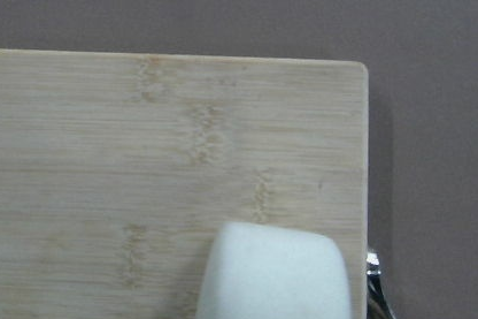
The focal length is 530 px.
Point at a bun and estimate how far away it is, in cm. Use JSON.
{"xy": [272, 302], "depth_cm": 12.8}
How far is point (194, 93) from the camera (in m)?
0.170
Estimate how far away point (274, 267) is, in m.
0.133
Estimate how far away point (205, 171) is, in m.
0.167
